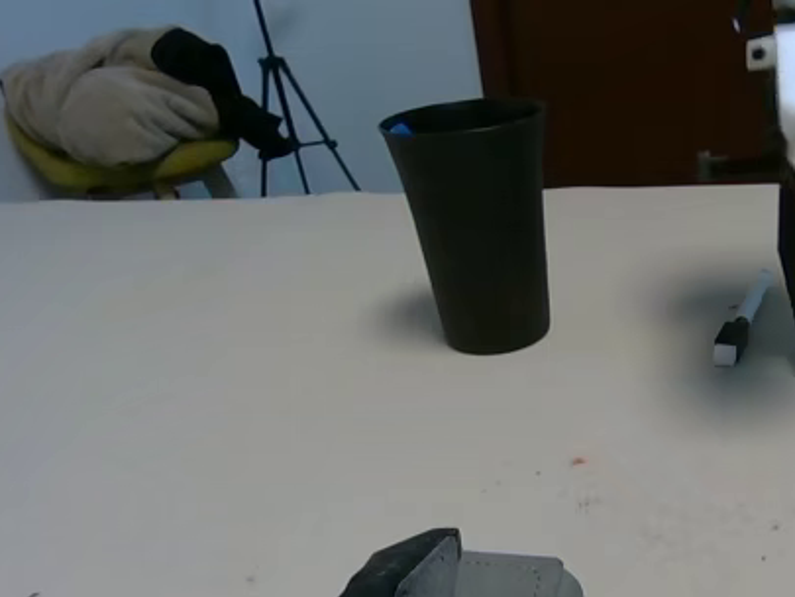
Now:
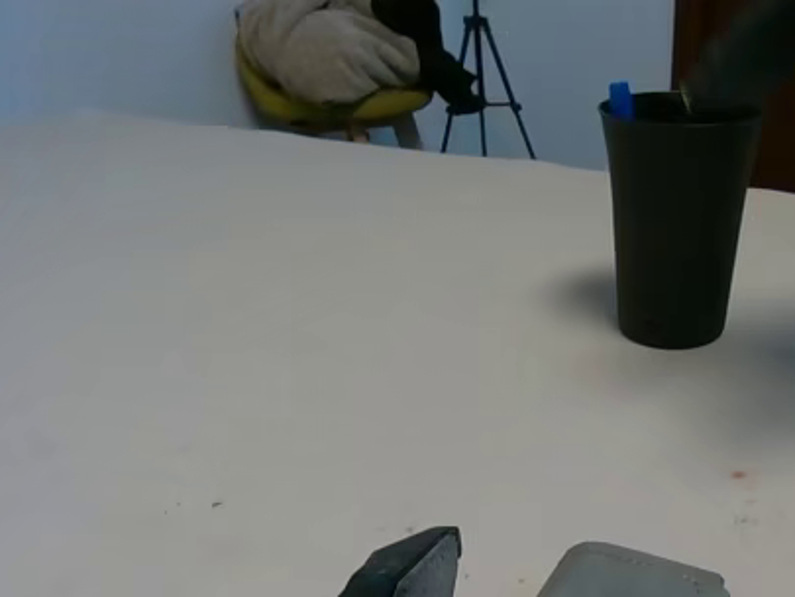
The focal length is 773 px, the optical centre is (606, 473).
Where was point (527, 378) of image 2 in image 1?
[357, 406]
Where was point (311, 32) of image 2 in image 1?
[89, 93]
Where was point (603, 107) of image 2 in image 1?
[384, 125]
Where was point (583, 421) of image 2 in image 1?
[419, 438]
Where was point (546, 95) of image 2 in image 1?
[360, 127]
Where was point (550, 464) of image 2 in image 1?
[389, 487]
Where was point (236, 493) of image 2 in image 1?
[53, 581]
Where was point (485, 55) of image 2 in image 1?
[289, 96]
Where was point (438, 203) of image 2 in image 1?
[248, 248]
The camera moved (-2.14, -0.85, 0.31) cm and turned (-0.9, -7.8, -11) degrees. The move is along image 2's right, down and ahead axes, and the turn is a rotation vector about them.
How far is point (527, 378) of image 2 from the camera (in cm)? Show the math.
Same point in image 1: (357, 406)
Lens distortion: small
With the camera's turn undone = (357, 406) rotated by (0.9, 7.8, 11) degrees = (486, 361)
Parallax in x = 486 - 527 = -41 px
Pixels from centre = 486 - 606 = -120 px
Depth = (focal length * move right - pixels from centre * move ahead) / parallax = (773 * (-2.14) - (-120) * 0.31) / (-41) = (-1654.22 - (-37.2)) / (-41) = -1617.02 / (-41) = 39.4 cm
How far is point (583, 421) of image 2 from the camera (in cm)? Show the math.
Same point in image 1: (419, 438)
Lens distortion: small
With the camera's turn undone = (419, 438) rotated by (0.9, 7.8, 11) degrees = (538, 402)
Parallax in x = 538 - 583 = -45 px
Pixels from centre = 538 - 606 = -68 px
Depth = (focal length * move right - pixels from centre * move ahead) / parallax = (773 * (-2.14) - (-68) * 0.31) / (-45) = (-1654.22 - (-21.08)) / (-45) = -1633.14 / (-45) = 36.3 cm
